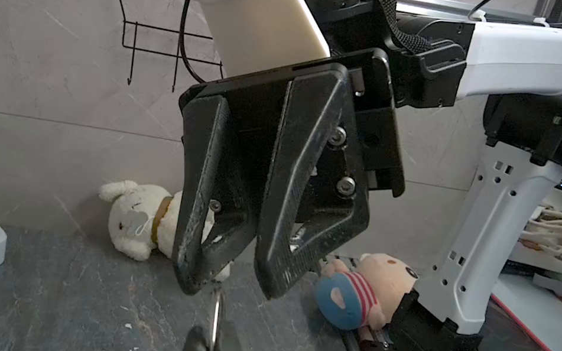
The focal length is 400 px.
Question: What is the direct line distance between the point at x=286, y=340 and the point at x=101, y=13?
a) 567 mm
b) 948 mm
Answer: a

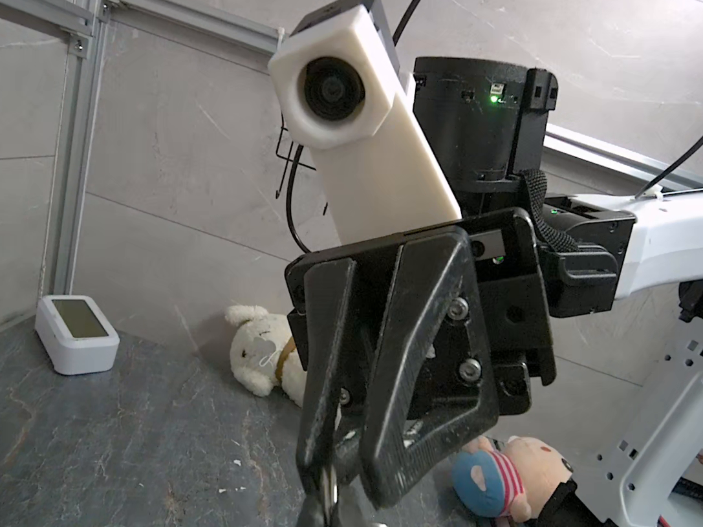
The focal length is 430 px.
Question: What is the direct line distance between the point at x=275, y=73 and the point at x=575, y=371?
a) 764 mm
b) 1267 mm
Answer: a

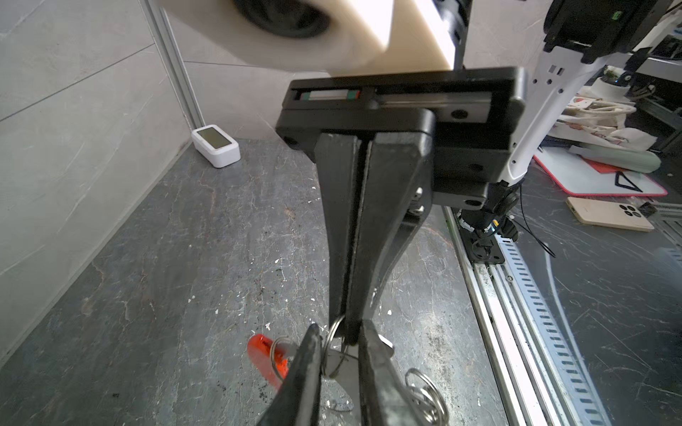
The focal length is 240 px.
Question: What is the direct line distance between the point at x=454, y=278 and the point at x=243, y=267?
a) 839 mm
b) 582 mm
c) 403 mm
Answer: c

